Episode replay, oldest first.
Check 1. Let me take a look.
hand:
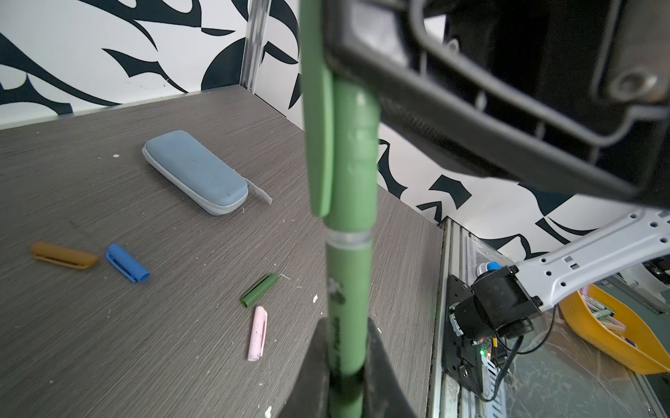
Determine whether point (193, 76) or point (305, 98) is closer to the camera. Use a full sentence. Checking point (193, 76) against point (305, 98), the one with less depth is point (305, 98).
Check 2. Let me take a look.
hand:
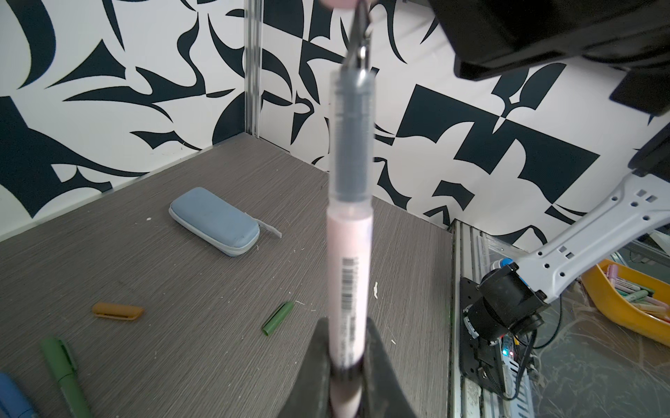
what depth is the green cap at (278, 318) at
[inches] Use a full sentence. From the viewpoint of this photo, the green cap at (278, 318) is 14.5 inches away.
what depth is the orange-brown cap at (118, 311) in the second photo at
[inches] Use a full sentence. The distance from the camera to the orange-brown cap at (118, 311) in the second photo is 12.6 inches.
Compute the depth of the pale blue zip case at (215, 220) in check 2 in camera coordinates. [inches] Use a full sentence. The range from the camera to the pale blue zip case at (215, 220) in check 2 is 17.2 inches.
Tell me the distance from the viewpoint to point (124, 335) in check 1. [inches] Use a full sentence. The camera's distance to point (124, 335) in check 1 comes out to 9.7 inches.
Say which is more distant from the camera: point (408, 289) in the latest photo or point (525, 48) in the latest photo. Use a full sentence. Looking at point (408, 289) in the latest photo and point (525, 48) in the latest photo, the one further back is point (408, 289) in the latest photo.
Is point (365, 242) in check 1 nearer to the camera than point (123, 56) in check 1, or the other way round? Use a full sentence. Depth-wise, of point (123, 56) in check 1 and point (365, 242) in check 1, the nearer is point (365, 242) in check 1.
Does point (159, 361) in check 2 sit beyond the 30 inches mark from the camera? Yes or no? no
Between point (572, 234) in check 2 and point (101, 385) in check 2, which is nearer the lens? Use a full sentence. For point (101, 385) in check 2 versus point (572, 234) in check 2, closer to the camera is point (101, 385) in check 2.
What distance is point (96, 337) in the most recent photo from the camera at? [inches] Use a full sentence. The distance from the camera to point (96, 337) in the most recent photo is 11.9 inches.
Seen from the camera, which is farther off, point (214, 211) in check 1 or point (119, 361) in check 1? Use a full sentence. Depth comparison of point (214, 211) in check 1 and point (119, 361) in check 1: the farther is point (214, 211) in check 1.
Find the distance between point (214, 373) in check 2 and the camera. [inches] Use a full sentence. Relative to the camera, point (214, 373) in check 2 sits at a depth of 12.0 inches.
